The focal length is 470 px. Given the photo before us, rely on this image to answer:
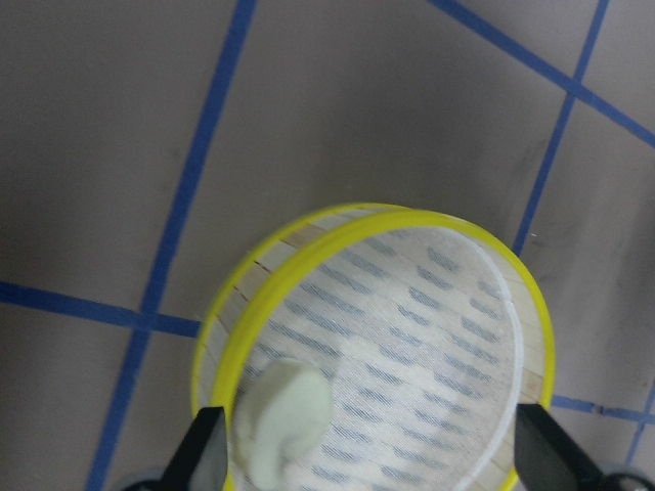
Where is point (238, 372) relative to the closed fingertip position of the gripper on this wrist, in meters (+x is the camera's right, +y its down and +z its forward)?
(-0.055, 0.000, 0.057)

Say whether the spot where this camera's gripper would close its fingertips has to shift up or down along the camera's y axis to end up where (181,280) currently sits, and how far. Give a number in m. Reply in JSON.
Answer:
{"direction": "up", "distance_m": 0.038}

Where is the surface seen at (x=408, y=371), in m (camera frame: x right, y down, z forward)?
(0.050, 0.083, 0.308)

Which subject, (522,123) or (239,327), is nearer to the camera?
(239,327)

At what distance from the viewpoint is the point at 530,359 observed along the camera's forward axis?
0.312 meters

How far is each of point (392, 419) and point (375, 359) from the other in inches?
1.82

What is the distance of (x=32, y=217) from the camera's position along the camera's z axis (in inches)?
9.16

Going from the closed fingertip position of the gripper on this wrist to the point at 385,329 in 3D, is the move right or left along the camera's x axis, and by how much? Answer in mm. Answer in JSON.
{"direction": "right", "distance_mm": 21}

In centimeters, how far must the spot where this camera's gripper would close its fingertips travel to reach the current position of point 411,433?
17.6

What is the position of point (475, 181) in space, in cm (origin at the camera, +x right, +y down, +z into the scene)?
(10.1, -4.5, 33.4)

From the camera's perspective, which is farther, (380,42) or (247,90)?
(380,42)

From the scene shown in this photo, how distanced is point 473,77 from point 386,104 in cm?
6.9

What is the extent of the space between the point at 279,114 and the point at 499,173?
6.63 inches

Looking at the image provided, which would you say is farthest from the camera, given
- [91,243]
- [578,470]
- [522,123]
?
[522,123]

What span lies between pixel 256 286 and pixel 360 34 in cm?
16.3

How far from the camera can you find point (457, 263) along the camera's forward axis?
0.993ft

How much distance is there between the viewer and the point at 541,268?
14.77 inches

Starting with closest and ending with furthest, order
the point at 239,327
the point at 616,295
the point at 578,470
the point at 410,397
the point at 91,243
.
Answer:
1. the point at 578,470
2. the point at 239,327
3. the point at 91,243
4. the point at 410,397
5. the point at 616,295

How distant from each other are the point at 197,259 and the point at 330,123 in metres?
0.112

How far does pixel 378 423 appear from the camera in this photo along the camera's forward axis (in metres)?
0.306

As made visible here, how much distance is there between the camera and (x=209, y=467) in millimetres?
127

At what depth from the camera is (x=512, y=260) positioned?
0.277 meters

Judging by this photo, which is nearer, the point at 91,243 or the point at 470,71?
the point at 91,243

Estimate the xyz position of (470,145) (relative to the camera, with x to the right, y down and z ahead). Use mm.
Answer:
(96, -68, 327)

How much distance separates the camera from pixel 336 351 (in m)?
0.283

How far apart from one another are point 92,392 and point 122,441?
0.035 metres

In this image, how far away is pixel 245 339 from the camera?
0.216 meters
